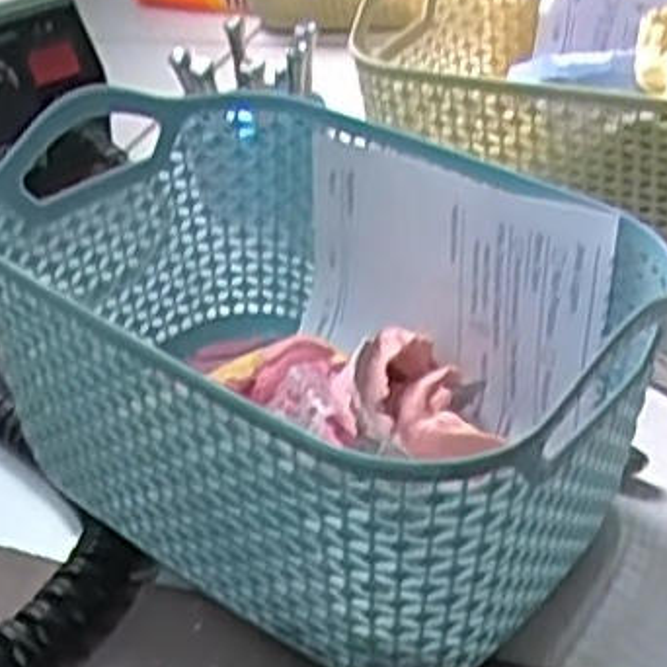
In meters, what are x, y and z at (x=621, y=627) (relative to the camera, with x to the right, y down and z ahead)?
(0.072, 0.073, 0.287)

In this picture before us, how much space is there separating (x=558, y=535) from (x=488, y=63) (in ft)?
0.859

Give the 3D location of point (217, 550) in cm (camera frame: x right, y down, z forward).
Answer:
(-2.7, 5.0, 26.9)

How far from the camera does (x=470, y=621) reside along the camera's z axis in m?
0.249

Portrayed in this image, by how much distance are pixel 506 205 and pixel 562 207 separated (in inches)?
0.65

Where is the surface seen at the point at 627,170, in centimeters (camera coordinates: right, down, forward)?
(9.1, -5.0, 35.3)

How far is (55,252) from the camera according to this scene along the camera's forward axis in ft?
1.072

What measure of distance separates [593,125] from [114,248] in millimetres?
149

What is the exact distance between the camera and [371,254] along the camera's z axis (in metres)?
0.349

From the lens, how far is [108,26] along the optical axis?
717 millimetres

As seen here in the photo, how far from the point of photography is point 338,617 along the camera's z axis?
250 mm

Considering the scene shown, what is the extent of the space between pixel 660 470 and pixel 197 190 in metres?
0.163

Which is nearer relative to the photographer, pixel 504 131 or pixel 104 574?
pixel 104 574

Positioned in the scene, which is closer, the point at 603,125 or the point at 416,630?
the point at 416,630

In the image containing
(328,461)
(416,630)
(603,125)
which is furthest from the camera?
(603,125)

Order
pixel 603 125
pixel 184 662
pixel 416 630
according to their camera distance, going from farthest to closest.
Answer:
pixel 603 125, pixel 184 662, pixel 416 630

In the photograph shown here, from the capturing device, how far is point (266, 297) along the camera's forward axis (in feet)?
1.251

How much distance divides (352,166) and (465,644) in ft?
0.489

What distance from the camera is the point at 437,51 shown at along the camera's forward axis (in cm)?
45.8

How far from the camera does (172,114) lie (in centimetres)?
33.9

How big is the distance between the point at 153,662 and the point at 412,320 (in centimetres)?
12.2

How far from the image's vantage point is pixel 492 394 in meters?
0.332

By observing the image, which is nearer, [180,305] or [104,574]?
[104,574]
